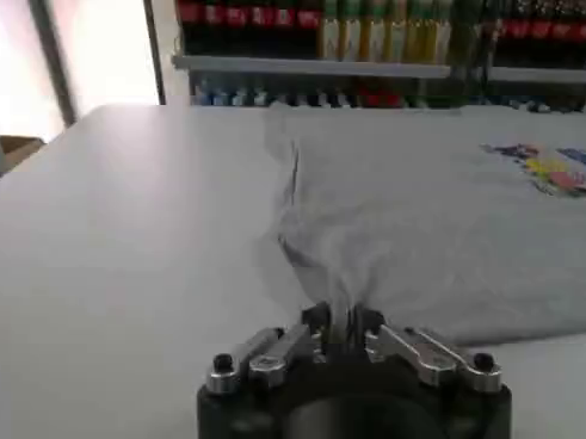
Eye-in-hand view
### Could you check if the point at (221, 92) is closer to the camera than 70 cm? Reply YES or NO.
NO

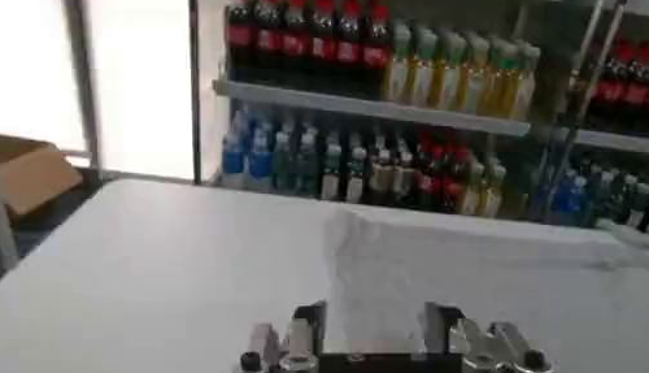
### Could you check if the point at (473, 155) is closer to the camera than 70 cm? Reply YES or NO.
NO

